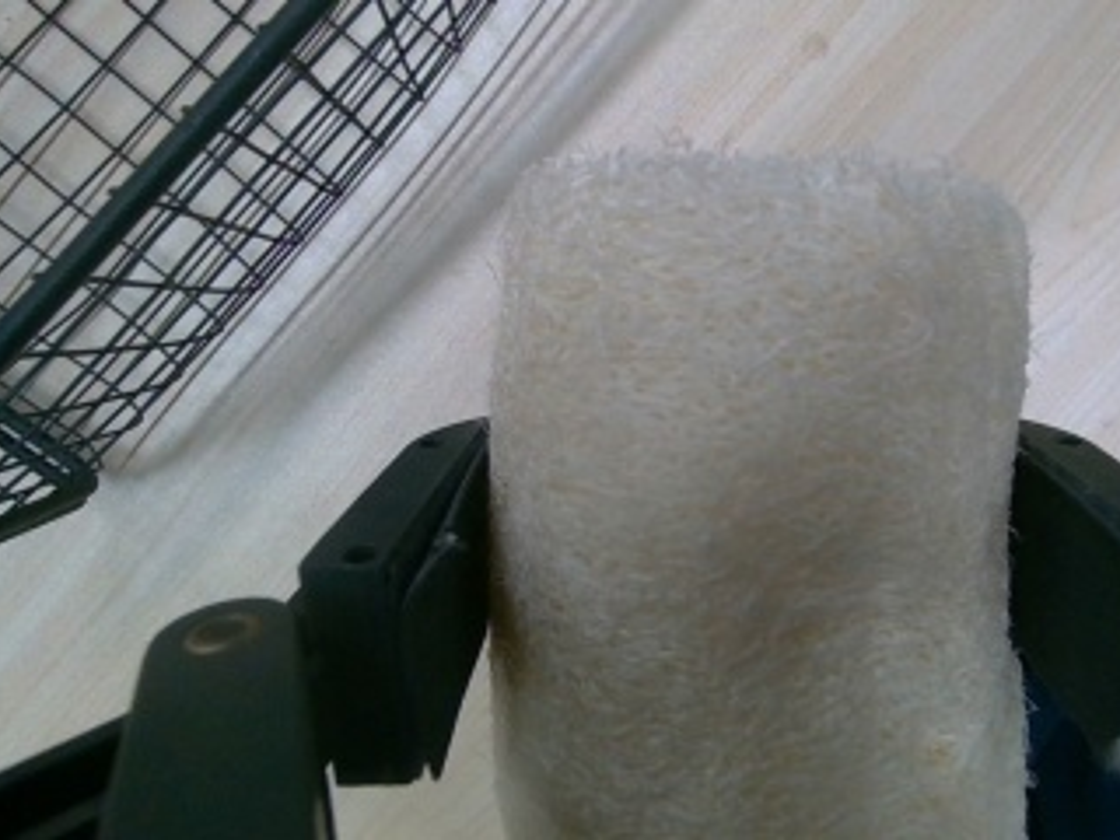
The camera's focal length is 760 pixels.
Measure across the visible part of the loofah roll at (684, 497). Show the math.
Physical span ≈ 5.3 cm
Edges: (494, 496), (1005, 499)
Span in pixels = √((1005 - 494)² + (499 - 496)²) = 511 px
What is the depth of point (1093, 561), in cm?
7.5
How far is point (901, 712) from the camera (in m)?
0.073
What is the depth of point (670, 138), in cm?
17.6
